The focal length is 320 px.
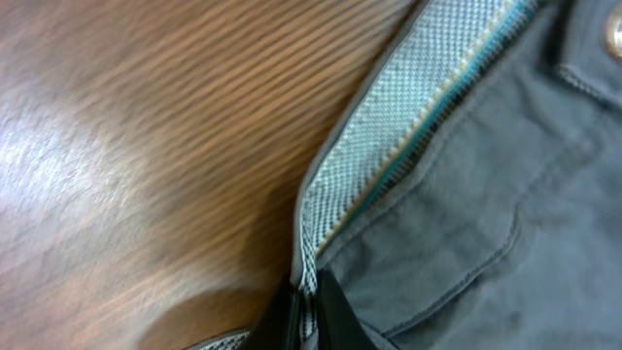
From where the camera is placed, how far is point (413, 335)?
105mm

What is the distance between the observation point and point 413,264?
0.325 feet

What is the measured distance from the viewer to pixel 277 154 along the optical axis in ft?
0.282

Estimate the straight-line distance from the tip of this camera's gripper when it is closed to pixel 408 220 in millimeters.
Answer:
37

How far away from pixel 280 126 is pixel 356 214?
0.033 m

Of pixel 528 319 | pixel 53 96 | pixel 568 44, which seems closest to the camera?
pixel 53 96

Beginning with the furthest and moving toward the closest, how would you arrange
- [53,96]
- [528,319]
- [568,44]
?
[528,319], [568,44], [53,96]

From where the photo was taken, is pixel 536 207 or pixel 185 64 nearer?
pixel 185 64

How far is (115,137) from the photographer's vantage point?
0.249ft

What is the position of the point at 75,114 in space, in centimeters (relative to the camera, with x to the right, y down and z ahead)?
(-5.5, -1.4, 7.3)

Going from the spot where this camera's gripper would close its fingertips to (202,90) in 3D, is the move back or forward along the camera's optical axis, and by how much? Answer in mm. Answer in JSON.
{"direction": "back", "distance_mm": 18}

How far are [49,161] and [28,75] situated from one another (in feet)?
0.064

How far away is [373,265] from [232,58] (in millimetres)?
71

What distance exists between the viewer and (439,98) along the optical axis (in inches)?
3.44

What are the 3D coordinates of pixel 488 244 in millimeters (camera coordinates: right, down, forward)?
(58, 23, 103)

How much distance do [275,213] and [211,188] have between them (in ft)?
0.063

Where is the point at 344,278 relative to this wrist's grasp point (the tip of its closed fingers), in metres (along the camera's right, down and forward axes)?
(0.011, -0.002, 0.001)

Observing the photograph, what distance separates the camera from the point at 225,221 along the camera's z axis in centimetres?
8.9

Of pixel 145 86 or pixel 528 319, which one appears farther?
pixel 528 319

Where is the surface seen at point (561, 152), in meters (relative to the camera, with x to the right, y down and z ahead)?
(0.083, -0.008, 0.103)

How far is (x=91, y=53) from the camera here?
0.070 m

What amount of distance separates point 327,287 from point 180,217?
44 mm

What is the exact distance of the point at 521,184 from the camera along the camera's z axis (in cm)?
10.2

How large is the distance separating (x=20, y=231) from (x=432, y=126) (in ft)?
0.365

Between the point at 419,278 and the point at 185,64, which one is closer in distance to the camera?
the point at 185,64

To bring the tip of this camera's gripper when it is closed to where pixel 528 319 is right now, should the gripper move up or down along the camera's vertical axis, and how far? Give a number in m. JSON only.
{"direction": "down", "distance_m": 0.020}

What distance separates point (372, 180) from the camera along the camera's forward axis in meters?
0.091
